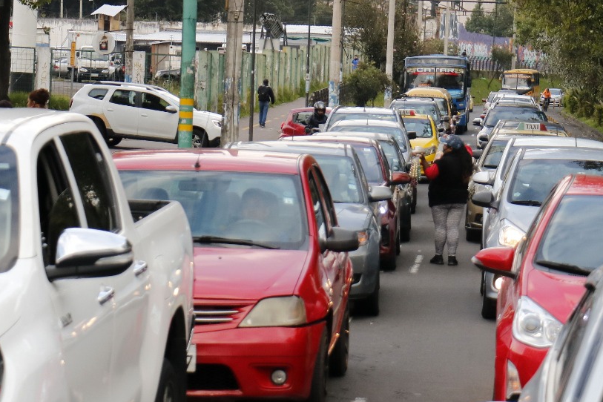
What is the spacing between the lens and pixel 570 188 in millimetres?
9486

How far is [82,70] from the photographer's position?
257ft

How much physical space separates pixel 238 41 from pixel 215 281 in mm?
15520

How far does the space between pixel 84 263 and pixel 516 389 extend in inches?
127

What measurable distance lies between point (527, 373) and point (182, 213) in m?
2.02

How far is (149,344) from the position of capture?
650 centimetres

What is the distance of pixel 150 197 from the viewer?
10.0 meters

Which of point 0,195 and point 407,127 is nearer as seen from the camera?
point 0,195

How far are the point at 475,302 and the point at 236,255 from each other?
664 cm

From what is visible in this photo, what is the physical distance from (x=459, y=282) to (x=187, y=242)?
10.00 metres

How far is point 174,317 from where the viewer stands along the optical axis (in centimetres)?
711

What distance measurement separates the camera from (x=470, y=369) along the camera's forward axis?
1148 centimetres

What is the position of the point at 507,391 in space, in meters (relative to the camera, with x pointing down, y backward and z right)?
(1.02, -7.61, 1.10)

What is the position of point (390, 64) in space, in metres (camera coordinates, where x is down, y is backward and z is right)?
(-6.39, -67.02, 4.16)

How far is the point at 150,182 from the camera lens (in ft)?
33.2

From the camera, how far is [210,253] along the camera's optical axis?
9.36 m

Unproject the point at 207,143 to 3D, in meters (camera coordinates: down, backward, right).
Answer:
(-1.62, -40.57, -2.66)

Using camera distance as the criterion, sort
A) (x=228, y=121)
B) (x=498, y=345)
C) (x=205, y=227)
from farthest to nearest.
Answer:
(x=228, y=121)
(x=205, y=227)
(x=498, y=345)

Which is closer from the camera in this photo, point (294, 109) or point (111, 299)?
point (111, 299)

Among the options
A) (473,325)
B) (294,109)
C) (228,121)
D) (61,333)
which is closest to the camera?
(61,333)

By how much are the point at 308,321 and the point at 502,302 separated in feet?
4.55

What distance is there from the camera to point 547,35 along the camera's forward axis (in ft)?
227
